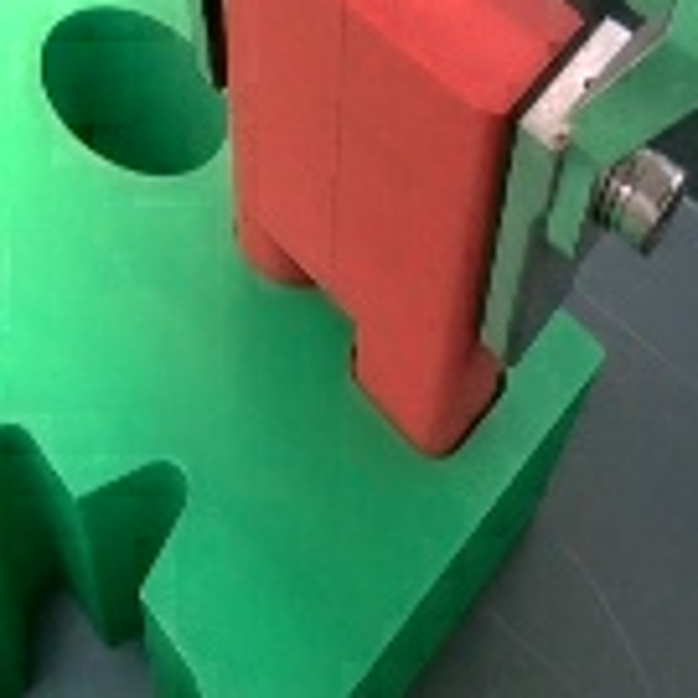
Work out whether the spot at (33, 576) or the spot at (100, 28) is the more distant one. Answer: The spot at (100, 28).
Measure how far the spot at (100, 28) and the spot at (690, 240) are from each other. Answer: About 18.8 cm.
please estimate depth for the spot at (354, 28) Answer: About 11.6 cm.
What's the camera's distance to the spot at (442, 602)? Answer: About 15.7 cm.
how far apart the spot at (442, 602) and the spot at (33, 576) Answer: About 8.8 cm.
